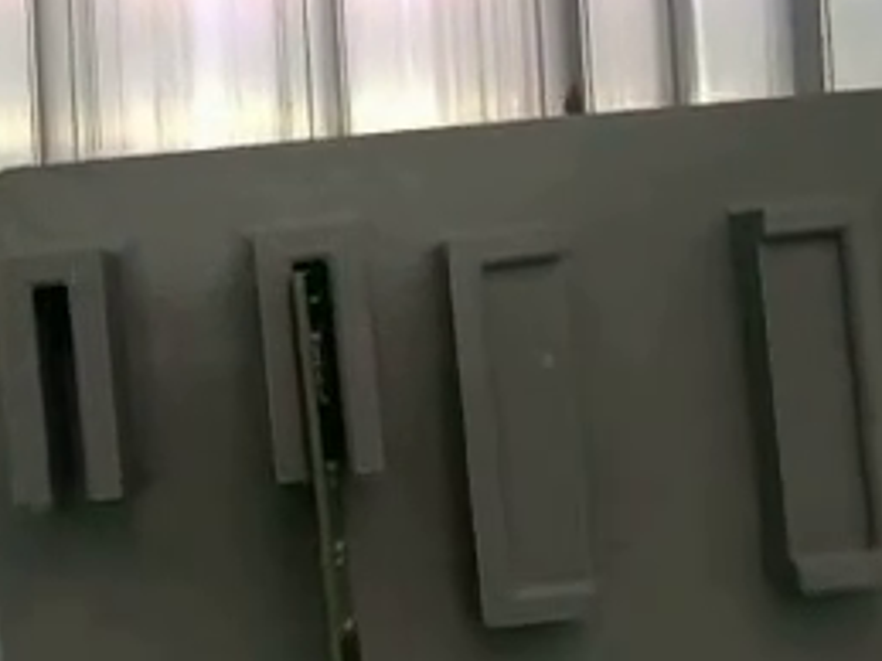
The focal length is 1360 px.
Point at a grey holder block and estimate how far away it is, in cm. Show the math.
Location: (805, 267)
Endpoints: (802, 206), (842, 589)
Apparent size = √((842 − 802)² + (589 − 206)²) = 385 px
Actual size ≈ 5.7 cm
Distance from the camera = focal length × actual size / apparent size = 1360 × 5.7 / 385 = 20.1 cm
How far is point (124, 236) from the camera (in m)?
0.21
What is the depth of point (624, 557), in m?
0.21
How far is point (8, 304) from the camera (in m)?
0.19
